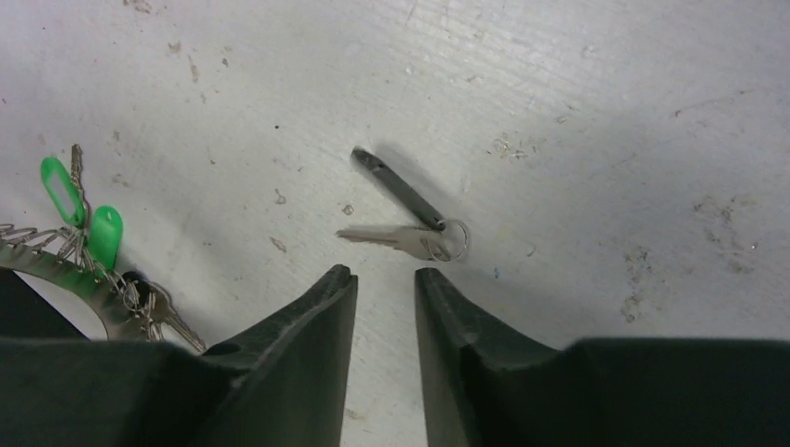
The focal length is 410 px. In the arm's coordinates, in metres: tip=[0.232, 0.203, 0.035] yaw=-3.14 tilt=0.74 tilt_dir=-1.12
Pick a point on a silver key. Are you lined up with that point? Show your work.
Silver key: at (399, 239)
Spot straight below the gripper: (412, 249)
Error right in the picture ≈ -0.007 m
Error up in the picture ≈ 0.004 m
Picture right, in the arm's axes = (cos(yaw), sin(yaw)) = (cos(-3.14), sin(-3.14)) = (-1.000, -0.002)
Picture up, in the arm's axes = (-sin(yaw), cos(yaw)) = (0.002, -1.000)
Move = error right × picture right + error up × picture up = -0.007 × (-1.000, -0.002) + 0.004 × (0.002, -1.000) = (0.007, -0.004) m
Goal = tip + move = (0.232, 0.203) + (0.007, -0.004) = (0.239, 0.199) m
Distance to move = √(0.007² + (-0.004)²) = 0.008 m
Lined up (within 0.02 m)? 0.008 < 0.02, so yes
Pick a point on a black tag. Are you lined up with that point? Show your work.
Black tag: at (401, 192)
Spot straight below the gripper: (412, 249)
Error right in the picture ≈ -0.006 m
Error up in the picture ≈ 0.025 m
Picture right, in the arm's axes = (cos(yaw), sin(yaw)) = (cos(-3.14), sin(-3.14)) = (-1.000, -0.002)
Picture up, in the arm's axes = (-sin(yaw), cos(yaw)) = (0.002, -1.000)
Move = error right × picture right + error up × picture up = -0.006 × (-1.000, -0.002) + 0.025 × (0.002, -1.000) = (0.006, -0.025) m
Goal = tip + move = (0.232, 0.203) + (0.006, -0.025) = (0.238, 0.178) m
Distance to move = √(0.006² + (-0.025)²) = 0.026 m
Lined up (within 0.02 m)? 0.026 ≥ 0.02, so no
